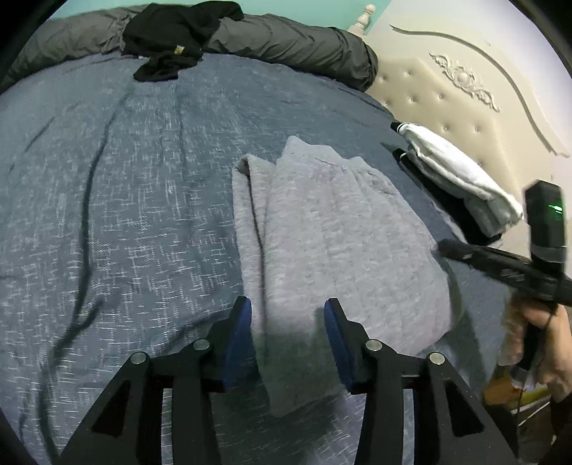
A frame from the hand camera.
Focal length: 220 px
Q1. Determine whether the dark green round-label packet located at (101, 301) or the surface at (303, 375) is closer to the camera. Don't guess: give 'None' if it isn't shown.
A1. None

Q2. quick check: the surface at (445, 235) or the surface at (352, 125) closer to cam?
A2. The closer one is the surface at (445, 235).

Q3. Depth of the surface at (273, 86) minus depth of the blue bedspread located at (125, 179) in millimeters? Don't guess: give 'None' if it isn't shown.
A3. The surface at (273, 86) sits 310mm further back.

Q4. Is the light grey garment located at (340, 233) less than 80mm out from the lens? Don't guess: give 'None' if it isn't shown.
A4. No

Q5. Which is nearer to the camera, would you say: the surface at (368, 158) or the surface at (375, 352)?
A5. Going with the surface at (375, 352).

